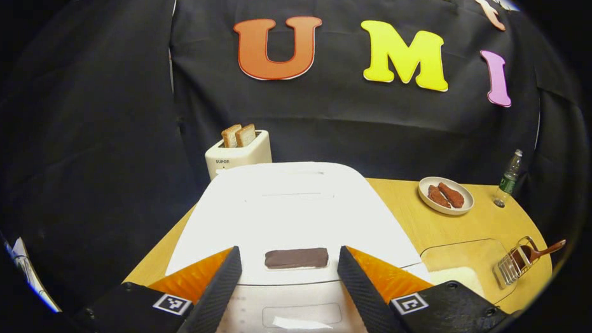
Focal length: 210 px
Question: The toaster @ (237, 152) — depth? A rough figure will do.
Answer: The camera is separated from the toaster @ (237, 152) by 44 cm.

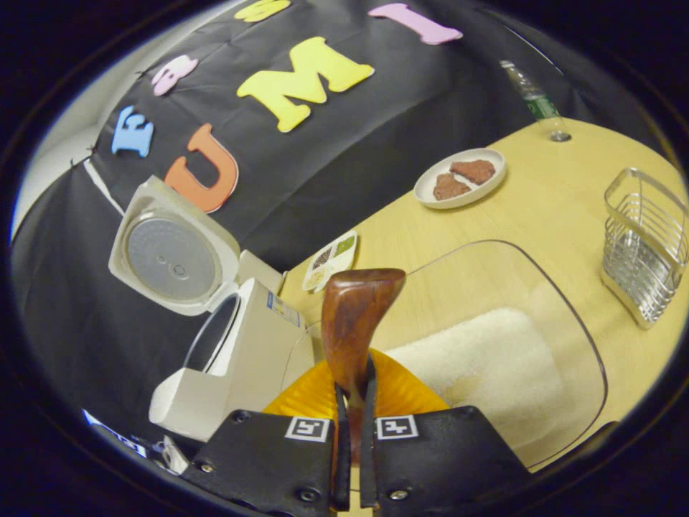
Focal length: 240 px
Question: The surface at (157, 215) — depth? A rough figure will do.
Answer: The camera is separated from the surface at (157, 215) by 26 cm.

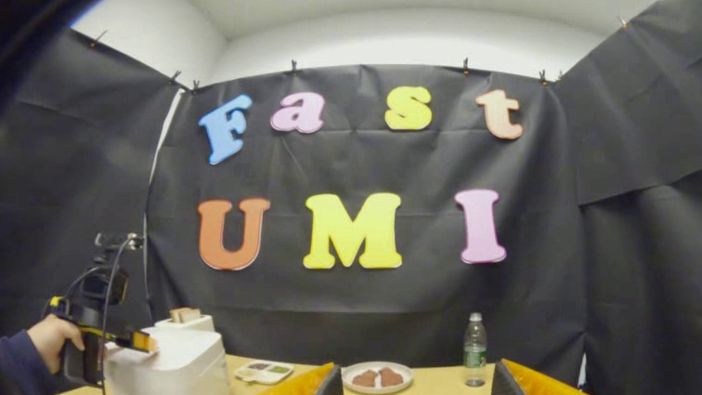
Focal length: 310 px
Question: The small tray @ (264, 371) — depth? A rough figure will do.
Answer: The camera is separated from the small tray @ (264, 371) by 75 cm.

